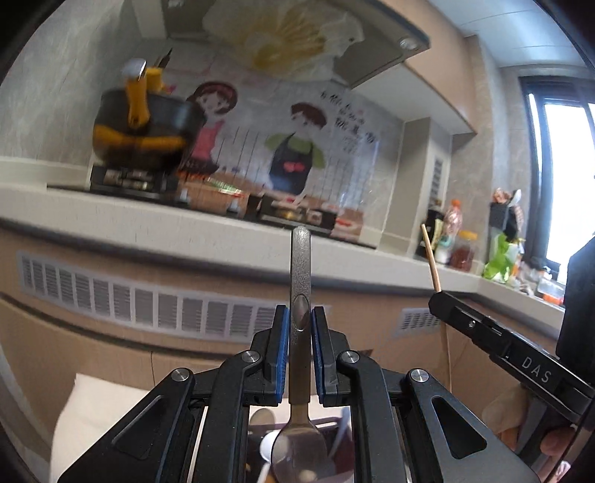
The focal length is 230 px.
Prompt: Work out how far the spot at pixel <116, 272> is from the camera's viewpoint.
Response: 24.2 cm.

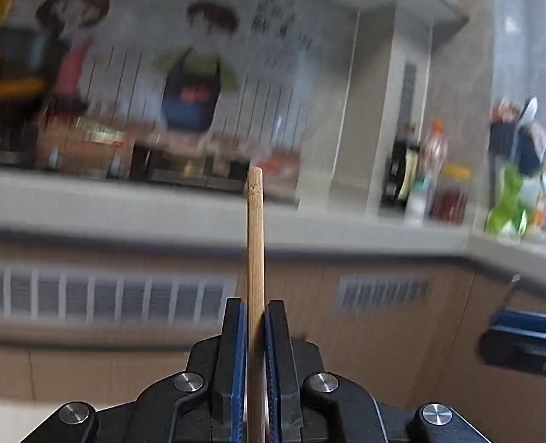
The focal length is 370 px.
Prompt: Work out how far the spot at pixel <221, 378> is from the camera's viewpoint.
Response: 8.7 cm.

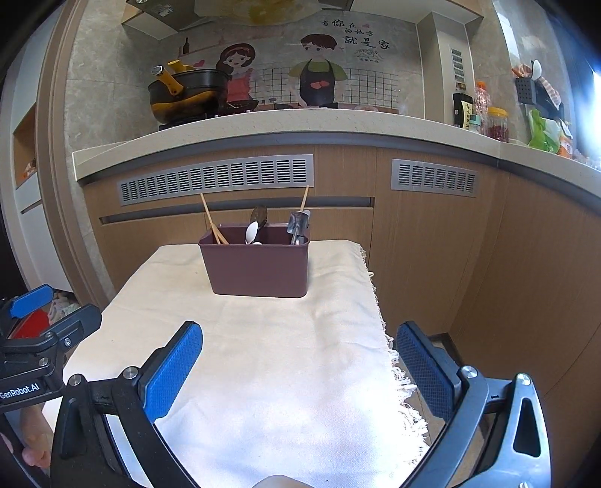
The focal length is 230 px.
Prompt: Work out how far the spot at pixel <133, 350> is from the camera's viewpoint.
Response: 27.7 cm.

